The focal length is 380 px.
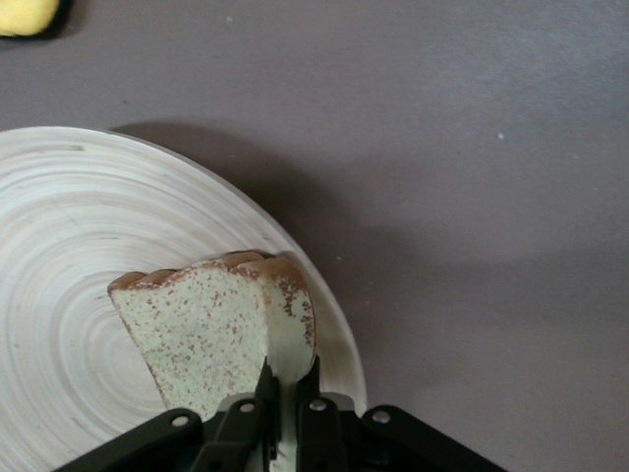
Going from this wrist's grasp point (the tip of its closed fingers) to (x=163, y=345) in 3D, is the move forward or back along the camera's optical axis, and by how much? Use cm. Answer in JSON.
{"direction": "forward", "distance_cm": 3.6}

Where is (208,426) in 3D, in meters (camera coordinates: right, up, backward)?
(-0.033, -0.057, -0.115)

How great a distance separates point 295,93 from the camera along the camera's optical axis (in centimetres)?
19.9

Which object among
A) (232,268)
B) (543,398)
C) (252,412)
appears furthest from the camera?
(543,398)

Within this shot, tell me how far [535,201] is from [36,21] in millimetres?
274

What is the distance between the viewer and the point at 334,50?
0.622 ft

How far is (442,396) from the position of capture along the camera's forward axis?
22.7cm

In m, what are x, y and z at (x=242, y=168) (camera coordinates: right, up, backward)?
(-0.042, 0.039, -0.215)

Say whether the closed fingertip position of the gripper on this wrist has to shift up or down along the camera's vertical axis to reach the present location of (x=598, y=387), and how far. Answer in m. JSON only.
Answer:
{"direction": "down", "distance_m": 0.023}

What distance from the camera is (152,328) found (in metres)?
0.200

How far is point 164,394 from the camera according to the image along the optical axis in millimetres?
212

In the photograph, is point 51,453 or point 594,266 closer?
point 594,266

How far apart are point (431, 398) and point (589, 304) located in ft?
0.331

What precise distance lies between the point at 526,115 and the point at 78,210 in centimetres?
23.9

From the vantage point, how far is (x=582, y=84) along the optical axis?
173 millimetres

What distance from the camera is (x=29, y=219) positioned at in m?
0.216

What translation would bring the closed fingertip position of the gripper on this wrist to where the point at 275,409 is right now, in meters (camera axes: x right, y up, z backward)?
(-0.003, 0.001, 0.035)

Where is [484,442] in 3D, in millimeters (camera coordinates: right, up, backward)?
(102, -125, -229)

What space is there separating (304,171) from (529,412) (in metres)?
0.190

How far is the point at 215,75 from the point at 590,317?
9.34 inches

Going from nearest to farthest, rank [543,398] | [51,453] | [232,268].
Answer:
[232,268], [543,398], [51,453]

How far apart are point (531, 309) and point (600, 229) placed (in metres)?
0.052

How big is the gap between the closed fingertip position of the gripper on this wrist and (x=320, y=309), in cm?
3.3

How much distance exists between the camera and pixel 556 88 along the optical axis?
0.575ft

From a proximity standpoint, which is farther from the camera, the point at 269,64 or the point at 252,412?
the point at 269,64

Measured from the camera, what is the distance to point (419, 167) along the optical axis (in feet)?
0.643

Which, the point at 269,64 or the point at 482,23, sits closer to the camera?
the point at 482,23
